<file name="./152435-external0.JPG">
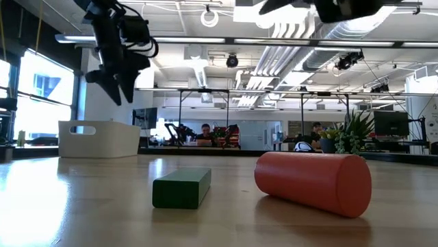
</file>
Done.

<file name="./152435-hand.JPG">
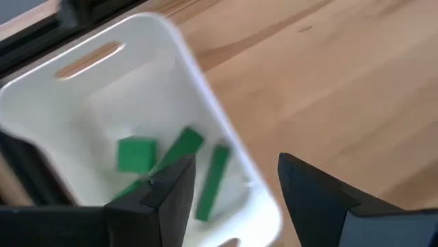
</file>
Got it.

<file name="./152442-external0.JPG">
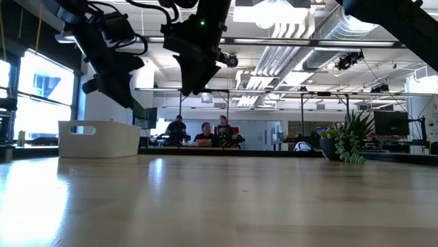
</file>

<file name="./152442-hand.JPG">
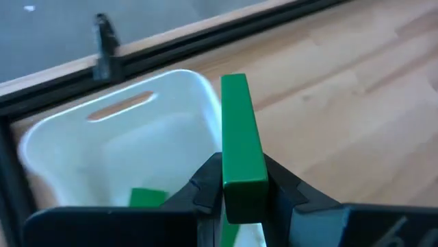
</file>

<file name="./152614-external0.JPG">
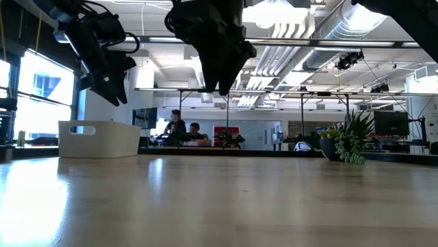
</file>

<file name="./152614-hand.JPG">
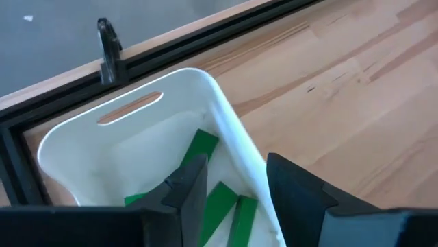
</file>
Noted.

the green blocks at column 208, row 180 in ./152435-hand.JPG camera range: 233 mm
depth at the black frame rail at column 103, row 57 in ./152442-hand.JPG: 223 mm
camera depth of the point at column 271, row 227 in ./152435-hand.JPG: 170 mm
